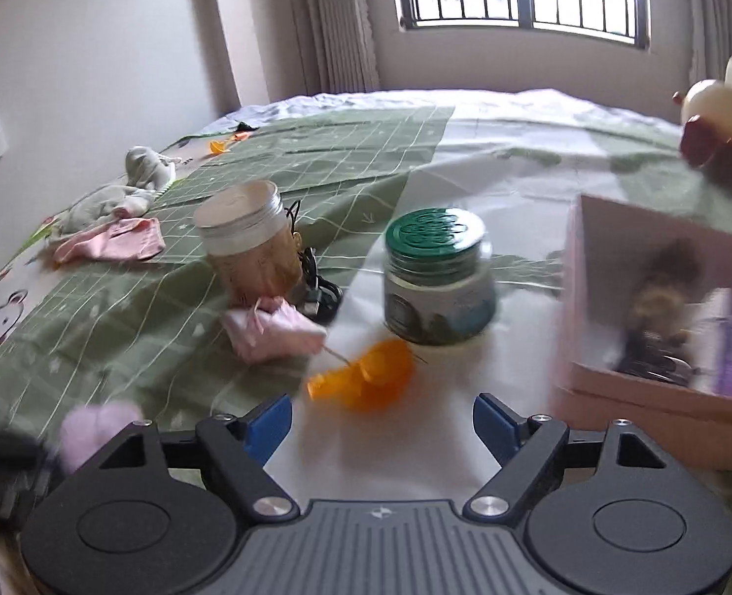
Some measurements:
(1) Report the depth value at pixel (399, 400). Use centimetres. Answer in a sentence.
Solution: The z-distance from the camera to pixel (399, 400) is 22.9 centimetres.
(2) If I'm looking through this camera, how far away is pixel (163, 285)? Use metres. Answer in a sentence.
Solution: Seen from the camera, pixel (163, 285) lies at a depth of 0.337 metres.
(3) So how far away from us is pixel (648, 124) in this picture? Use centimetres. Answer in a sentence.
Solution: Measured from the camera, pixel (648, 124) is 71.7 centimetres away.
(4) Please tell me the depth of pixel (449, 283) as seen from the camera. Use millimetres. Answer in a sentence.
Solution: Pixel (449, 283) lies at roughly 223 millimetres from the camera.
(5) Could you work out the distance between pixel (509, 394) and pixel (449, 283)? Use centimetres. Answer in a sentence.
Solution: From pixel (509, 394) to pixel (449, 283) it is 8.1 centimetres.
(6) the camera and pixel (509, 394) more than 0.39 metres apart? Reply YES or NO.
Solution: NO
